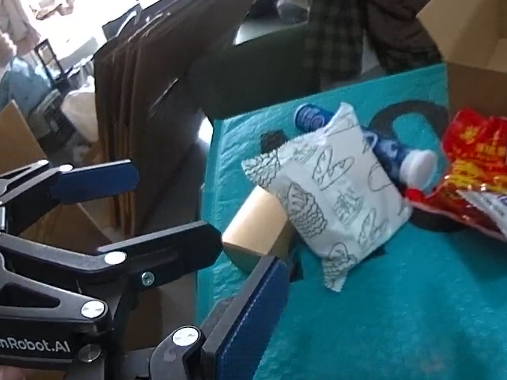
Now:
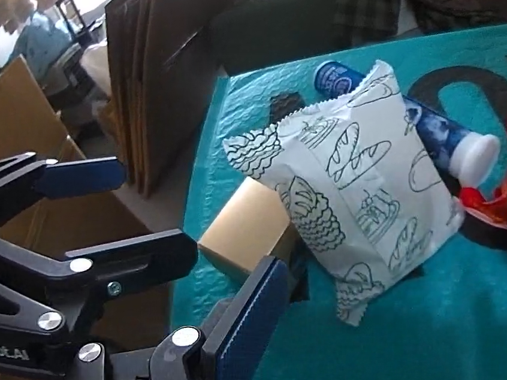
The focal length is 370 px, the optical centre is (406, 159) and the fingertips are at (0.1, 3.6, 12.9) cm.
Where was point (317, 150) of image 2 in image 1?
[306, 165]
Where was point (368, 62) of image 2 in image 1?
[336, 102]
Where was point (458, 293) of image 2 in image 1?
[410, 265]
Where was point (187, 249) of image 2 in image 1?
[211, 240]
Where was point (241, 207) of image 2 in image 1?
[253, 208]
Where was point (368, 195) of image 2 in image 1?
[341, 194]
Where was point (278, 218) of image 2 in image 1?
[279, 217]
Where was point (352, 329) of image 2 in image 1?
[336, 294]
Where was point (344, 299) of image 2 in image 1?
[329, 272]
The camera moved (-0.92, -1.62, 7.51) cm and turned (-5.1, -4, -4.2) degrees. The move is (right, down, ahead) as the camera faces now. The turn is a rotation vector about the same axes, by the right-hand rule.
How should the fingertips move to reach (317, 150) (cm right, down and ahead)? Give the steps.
Same point in image 1: (306, 165)
Lens distortion: small
With the camera's turn undone = (306, 165) rotated by (5.1, 4, 4.2) degrees = (334, 126)
Parallax in y = 126 − 150 = -24 px
Pixels from centre = 126 − 159 = -33 px
Depth = (focal length × move down − pixels from centre × move ahead) / parallax = (370 × (-1.62) − (-33) × 7.51) / (-24) = (-599.4 − (-247.83)) / (-24) = -351.57 / (-24) = 14.6 cm
Right of the camera = (x − centre x) × depth / focal length = (317 − 406) × 14.6 / 370 = -3.5 cm
Down from the camera = (y − centre y) × depth / focal length = (150 − 159) × 14.6 / 370 = -0.4 cm
Offset = (right, down, depth) − fingertips = (-3.5, -0.4, 14.6) − (0.1, 3.6, 12.9) = (-3.6, -4.0, 1.7) cm
Would the fingertips close on that exact spot? no
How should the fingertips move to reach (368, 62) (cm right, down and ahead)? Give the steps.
Same point in image 1: (336, 102)
Lens distortion: small
With the camera's turn undone = (336, 102) rotated by (5.1, 4, 4.2) degrees = (367, 64)
Parallax in y = 64 − 62 = 2 px, too small to triangulate
Estimated depth ≈ 30.8 cm
Right of the camera ≈ -3.3 cm
Down from the camera ≈ -8.3 cm
Offset = (right, down, depth) − fingertips = (-3.3, -8.3, 30.8) − (0.1, 3.6, 12.9) = (-3.4, -11.9, 17.9) cm
Would the fingertips close on that exact spot? no
